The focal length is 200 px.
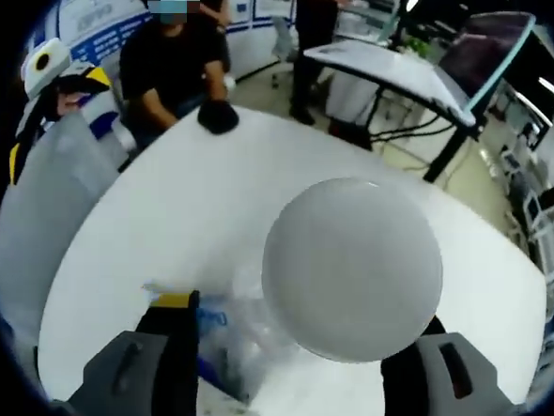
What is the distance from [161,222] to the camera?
221 millimetres

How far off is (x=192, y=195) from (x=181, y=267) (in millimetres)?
95

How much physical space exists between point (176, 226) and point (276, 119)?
0.25 meters

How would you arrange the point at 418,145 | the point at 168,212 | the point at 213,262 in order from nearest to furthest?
1. the point at 213,262
2. the point at 168,212
3. the point at 418,145

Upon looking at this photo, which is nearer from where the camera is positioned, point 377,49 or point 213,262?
point 213,262

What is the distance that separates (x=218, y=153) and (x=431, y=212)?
347 millimetres

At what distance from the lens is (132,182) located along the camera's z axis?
0.25 meters

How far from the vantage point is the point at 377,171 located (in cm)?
28.3

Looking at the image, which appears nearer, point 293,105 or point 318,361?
point 318,361

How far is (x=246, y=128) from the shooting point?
1.061 feet

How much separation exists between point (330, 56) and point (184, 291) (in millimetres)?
345

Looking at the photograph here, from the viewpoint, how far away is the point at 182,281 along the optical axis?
0.19 metres

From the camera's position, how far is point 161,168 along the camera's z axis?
0.883ft

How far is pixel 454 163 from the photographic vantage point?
1575 millimetres

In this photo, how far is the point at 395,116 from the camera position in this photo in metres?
1.76

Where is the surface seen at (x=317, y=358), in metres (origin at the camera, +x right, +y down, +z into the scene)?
(0.037, 0.145, 0.149)

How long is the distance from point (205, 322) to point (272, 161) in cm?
22.2

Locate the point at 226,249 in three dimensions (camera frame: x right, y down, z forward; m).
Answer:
(-0.055, 0.045, 0.209)

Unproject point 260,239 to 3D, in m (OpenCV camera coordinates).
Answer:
(-0.018, 0.035, 0.216)

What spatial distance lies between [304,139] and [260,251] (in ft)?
0.65

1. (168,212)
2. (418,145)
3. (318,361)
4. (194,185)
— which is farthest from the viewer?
(418,145)

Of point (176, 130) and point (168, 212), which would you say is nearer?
point (168, 212)

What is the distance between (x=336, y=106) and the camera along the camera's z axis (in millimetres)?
1482
